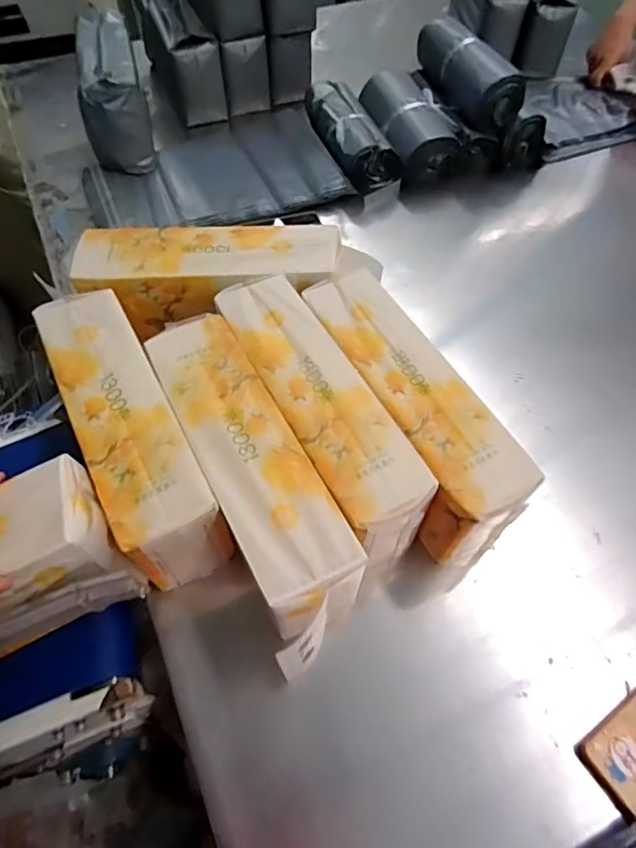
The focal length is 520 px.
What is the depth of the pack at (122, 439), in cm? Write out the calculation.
Opposite edges: (58, 298), (193, 580)
Real span ~ 32.5 cm
Span in pixels = sqrt((193 - 58)**2 + (580 - 298)**2) = 313 px
Depth = focal length * real span / span in pixels = 520 * 32.5 / 313 = 54.0 cm
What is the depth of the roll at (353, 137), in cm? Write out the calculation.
Opposite edges: (314, 83), (387, 185)
Real span ~ 22.3 cm
Span in pixels = sqrt((387 - 314)**2 + (185 - 83)**2) = 125 px
Depth = focal length * real span / span in pixels = 520 * 22.3 / 125 = 92.8 cm
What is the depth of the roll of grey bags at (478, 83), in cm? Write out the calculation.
Opposite edges: (419, 34), (517, 114)
Real span ~ 22.5 cm
Span in pixels = sqrt((517 - 419)**2 + (114 - 34)**2) = 127 px
Depth = focal length * real span / span in pixels = 520 * 22.5 / 127 = 92.1 cm
